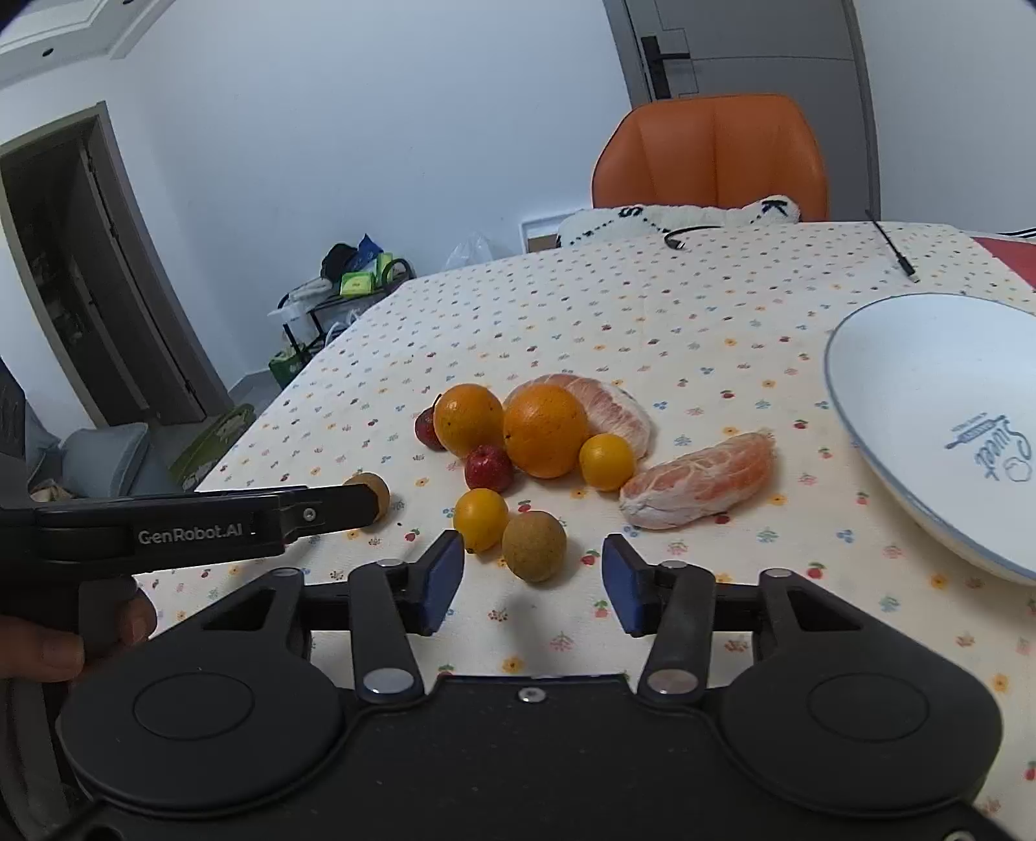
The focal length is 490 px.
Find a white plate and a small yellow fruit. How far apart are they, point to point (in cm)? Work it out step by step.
White plate: pixel (930, 378), depth ≈ 19.4 cm
Small yellow fruit: pixel (606, 457), depth ≈ 20.5 cm
Difference across the image ≈ 18.7 cm
Depth difference = 20.5 - 19.4 = 1.1 cm
Total distance = sqrt(difference across the image^2 + depth difference^2) = sqrt(18.7^2 + 1.1^2) = 18.7 cm
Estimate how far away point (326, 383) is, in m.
0.402
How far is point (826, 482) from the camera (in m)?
0.181
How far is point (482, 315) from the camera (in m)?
0.430
